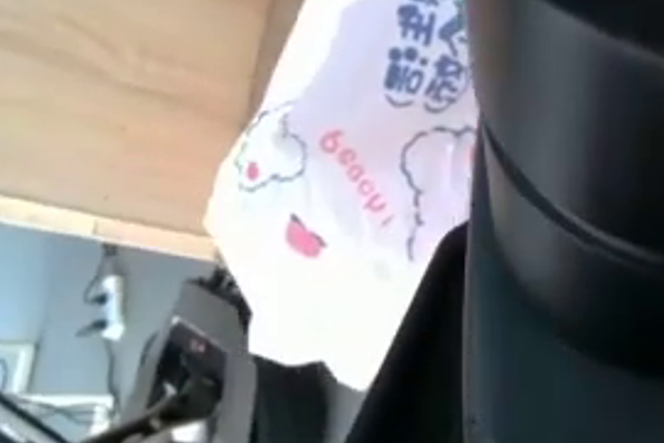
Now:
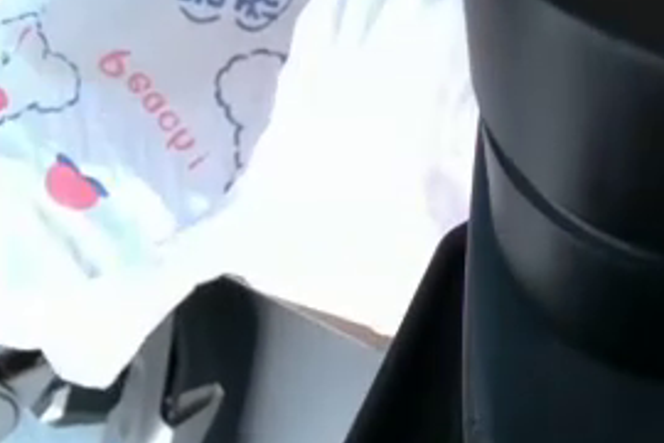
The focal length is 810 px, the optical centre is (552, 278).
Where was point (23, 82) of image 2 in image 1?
[269, 157]
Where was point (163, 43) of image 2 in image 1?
[368, 123]
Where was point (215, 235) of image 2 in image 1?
hidden
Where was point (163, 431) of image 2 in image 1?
out of view
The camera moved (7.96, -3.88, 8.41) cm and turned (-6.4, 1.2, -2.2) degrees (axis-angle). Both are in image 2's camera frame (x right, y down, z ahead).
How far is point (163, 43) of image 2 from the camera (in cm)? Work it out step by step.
In image 1: (368, 123)
Lens distortion: small
Corrected for the turn = (368, 123) rotated by (6.4, -1.2, 2.2) degrees = (353, 18)
Parallax in x = 353 - 163 = 190 px
Pixels from centre = 353 - 552 = -199 px
Depth = (focal length · move right - pixels from centre · move ahead) / parallax = (810 · 7.96 - (-199) · 8.41) / 190 = (6447.6 - (-1673.59)) / 190 = 8121.19 / 190 = 42.7 cm
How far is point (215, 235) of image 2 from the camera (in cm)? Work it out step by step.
In image 1: hidden, so can't triangulate
Depth by eye ≈ 29.1 cm
